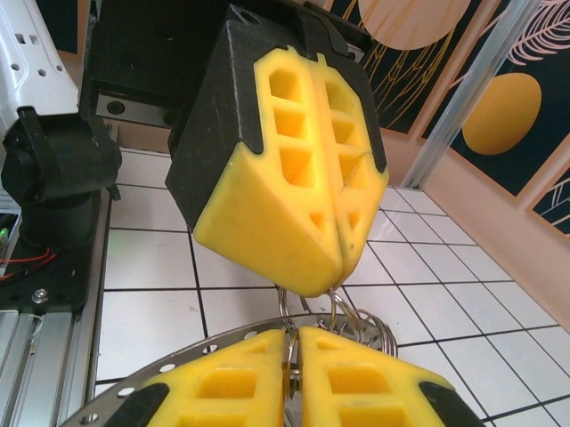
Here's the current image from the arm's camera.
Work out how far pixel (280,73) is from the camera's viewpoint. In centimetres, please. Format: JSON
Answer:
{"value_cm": 9.1}
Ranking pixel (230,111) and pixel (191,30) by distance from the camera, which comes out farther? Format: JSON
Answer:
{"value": "pixel (191,30)"}
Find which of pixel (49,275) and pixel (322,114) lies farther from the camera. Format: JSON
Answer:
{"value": "pixel (49,275)"}
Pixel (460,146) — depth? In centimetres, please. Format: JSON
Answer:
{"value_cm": 84.4}
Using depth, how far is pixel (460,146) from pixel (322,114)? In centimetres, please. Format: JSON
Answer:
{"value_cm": 86.6}
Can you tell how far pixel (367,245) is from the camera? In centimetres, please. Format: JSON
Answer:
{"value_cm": 59.5}
